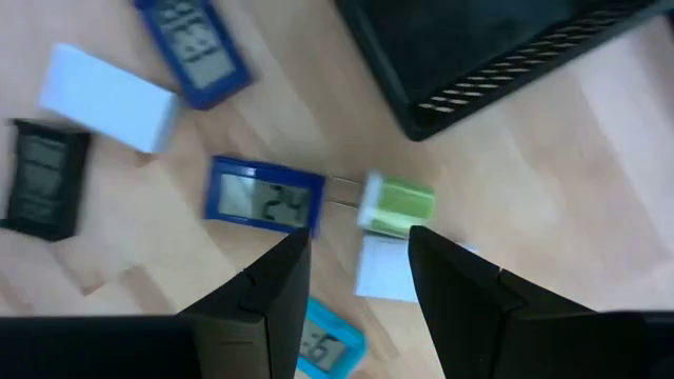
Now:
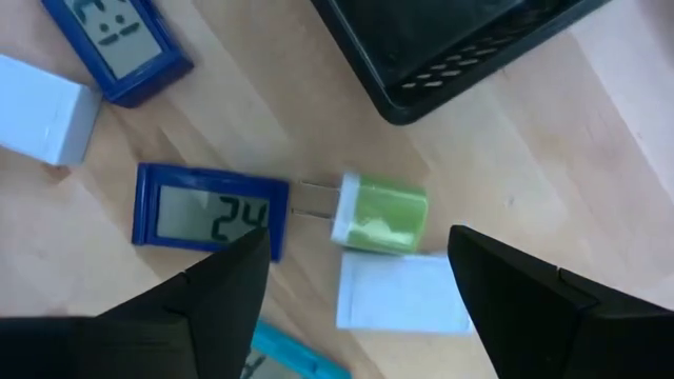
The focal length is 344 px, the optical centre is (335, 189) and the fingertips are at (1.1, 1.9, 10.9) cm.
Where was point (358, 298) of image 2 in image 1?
[375, 272]
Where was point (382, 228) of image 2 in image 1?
[397, 218]
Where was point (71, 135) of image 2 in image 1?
[160, 131]
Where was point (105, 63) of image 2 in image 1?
[189, 76]
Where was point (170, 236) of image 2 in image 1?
[229, 214]
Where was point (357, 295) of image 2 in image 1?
[375, 270]
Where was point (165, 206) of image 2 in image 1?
[227, 191]
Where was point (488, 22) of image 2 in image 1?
[496, 56]
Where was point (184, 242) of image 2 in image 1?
[240, 219]
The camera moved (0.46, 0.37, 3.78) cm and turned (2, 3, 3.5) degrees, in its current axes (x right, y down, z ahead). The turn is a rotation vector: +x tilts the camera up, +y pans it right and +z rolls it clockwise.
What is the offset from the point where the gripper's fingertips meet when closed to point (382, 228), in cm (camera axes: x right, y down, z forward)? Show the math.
Same point in image 1: (397, 218)
Lens distortion: small
Without the rotation = (397, 218) rotated by (-2, -3, -3.5) degrees = (381, 227)
Disparity in x = 381 - 382 = -1 px, too small to triangulate
Estimated depth ~ 13.9 cm
Right of the camera = (x - centre x) * depth / focal length = (382 - 335) * 13.9 / 344 = 1.9 cm
Down from the camera = (y - centre y) * depth / focal length = (228 - 189) * 13.9 / 344 = 1.6 cm
From the fingertips = (right, down, depth) - fingertips = (1.9, 1.6, 13.9) - (1.1, 1.9, 10.9) = (0.8, -0.3, 3.0) cm
Between the fingers? no
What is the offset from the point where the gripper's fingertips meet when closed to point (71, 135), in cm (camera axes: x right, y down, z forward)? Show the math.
Same point in image 1: (160, 131)
Lens distortion: small
Without the rotation = (160, 131) rotated by (-2, -3, -3.5) degrees = (135, 153)
Disparity in x = 135 - 71 = 64 px
Pixels from centre = 135 - 335 = -200 px
Depth = (focal length * move right - pixels from centre * move ahead) / disparity = (344 * 0.46 - (-200) * 3.78) / 64 = (158.24 - (-756)) / 64 = 914.24 / 64 = 14.3 cm
Right of the camera = (x - centre x) * depth / focal length = (71 - 335) * 14.3 / 344 = -11.0 cm
Down from the camera = (y - centre y) * depth / focal length = (135 - 189) * 14.3 / 344 = -2.2 cm
From the fingertips = (right, down, depth) - fingertips = (-11.0, -2.2, 14.3) - (1.1, 1.9, 10.9) = (-12.1, -4.1, 3.4) cm
Between the fingers? no
